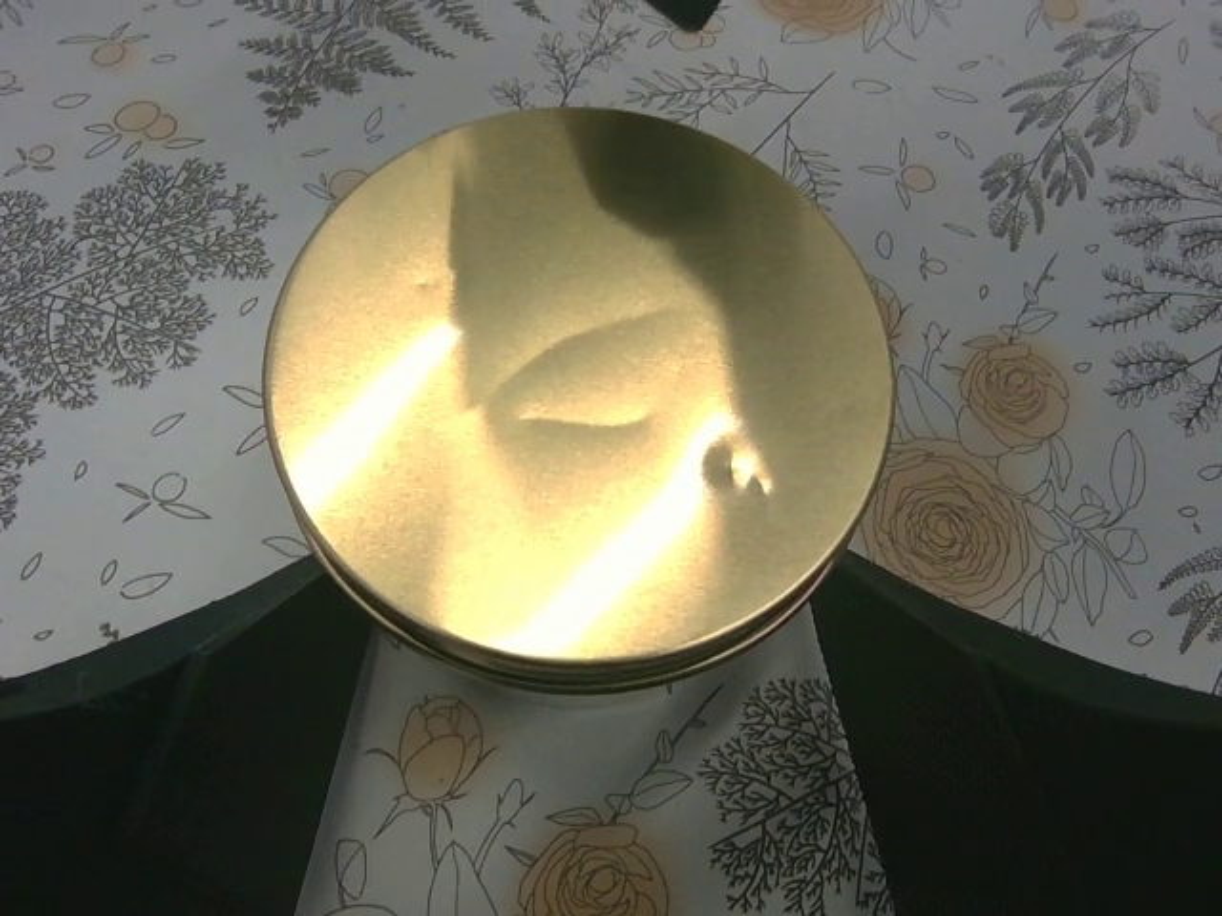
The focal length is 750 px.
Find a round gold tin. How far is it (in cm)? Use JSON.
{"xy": [579, 367], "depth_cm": 9.3}
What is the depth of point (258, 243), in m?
0.180
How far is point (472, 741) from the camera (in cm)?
14.3
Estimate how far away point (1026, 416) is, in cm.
17.6
